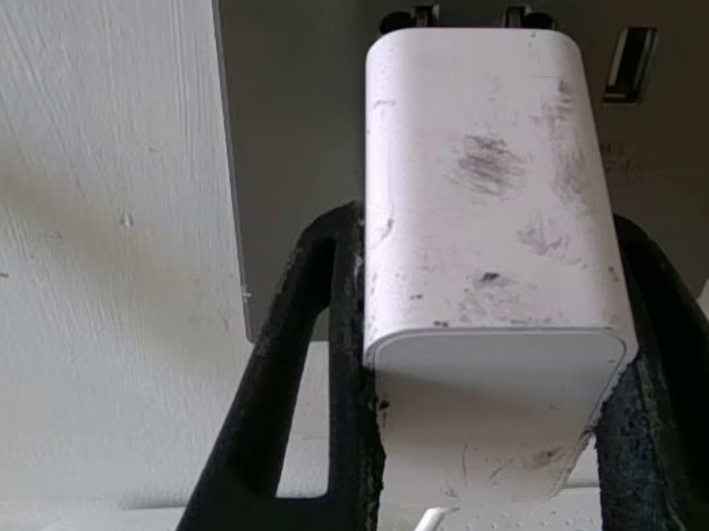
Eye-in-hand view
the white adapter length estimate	0.066 metres
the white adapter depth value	0.097 metres
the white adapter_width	0.029 metres
